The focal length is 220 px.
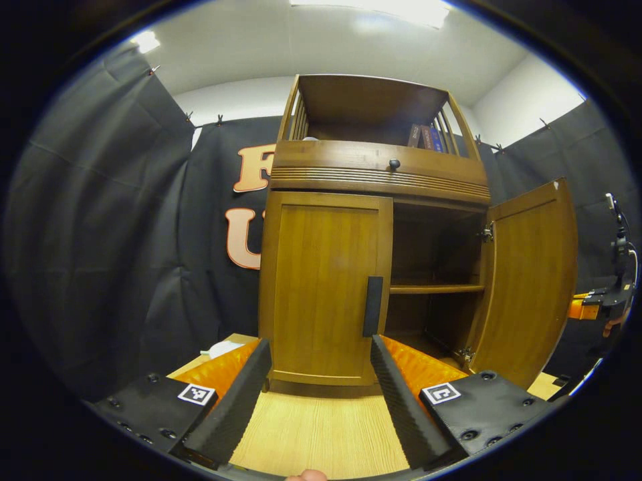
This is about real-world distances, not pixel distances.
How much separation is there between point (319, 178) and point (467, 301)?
22.21 inches

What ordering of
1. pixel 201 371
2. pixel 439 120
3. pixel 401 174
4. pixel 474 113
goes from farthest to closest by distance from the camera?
pixel 474 113 > pixel 439 120 > pixel 401 174 > pixel 201 371

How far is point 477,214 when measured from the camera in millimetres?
467

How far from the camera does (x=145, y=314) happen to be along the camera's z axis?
65.2cm

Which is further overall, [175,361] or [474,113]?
[474,113]

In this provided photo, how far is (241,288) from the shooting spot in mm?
968

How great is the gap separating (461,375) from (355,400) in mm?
556

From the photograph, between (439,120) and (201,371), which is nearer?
(201,371)

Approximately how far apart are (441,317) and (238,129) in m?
1.47

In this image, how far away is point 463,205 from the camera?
1.461 feet

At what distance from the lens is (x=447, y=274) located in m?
0.65

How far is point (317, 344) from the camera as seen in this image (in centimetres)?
43.0

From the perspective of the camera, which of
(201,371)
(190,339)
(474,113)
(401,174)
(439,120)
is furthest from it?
(474,113)

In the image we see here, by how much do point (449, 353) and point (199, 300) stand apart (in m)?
1.13

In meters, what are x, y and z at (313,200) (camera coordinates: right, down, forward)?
(-0.017, -0.100, 0.463)

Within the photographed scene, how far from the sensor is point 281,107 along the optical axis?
45.06 inches

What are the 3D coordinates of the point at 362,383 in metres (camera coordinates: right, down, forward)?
(0.100, 0.387, 0.399)

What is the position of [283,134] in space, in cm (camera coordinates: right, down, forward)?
(-10.4, -33.5, 52.2)

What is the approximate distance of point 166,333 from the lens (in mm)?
725

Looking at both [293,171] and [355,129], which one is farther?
[355,129]

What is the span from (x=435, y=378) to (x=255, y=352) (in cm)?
11.4

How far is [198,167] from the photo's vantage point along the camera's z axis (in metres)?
0.98

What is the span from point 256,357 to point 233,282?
95.6 cm
